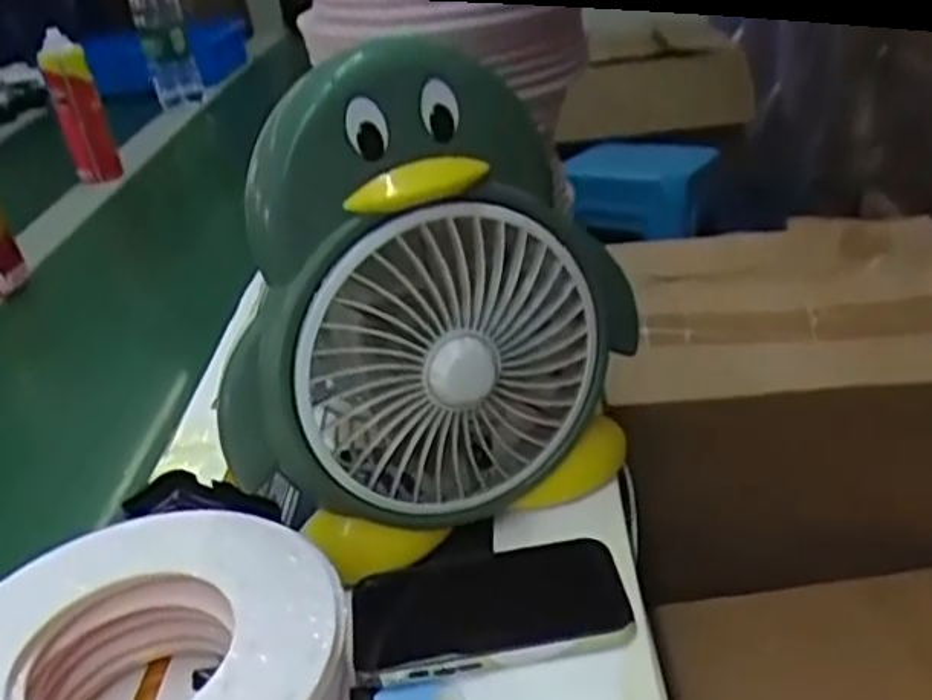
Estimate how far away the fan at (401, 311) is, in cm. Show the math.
Endpoints: (405, 37), (405, 567)
Physical size ≈ 31.1 cm
Apparent size = 567 - 37 = 530 px
Focal length ≈ 910 px
Distance = focal length × physical size / apparent size = 910 × 31.1 / 530 = 53.4 cm
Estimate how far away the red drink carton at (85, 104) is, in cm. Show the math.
Endpoints: (49, 27), (104, 182)
Physical size ≈ 25.3 cm
Apparent size = √((104 - 49)² + (182 - 27)²) = 164 px
Distance = focal length × physical size / apparent size = 910 × 25.3 / 164 = 140.4 cm
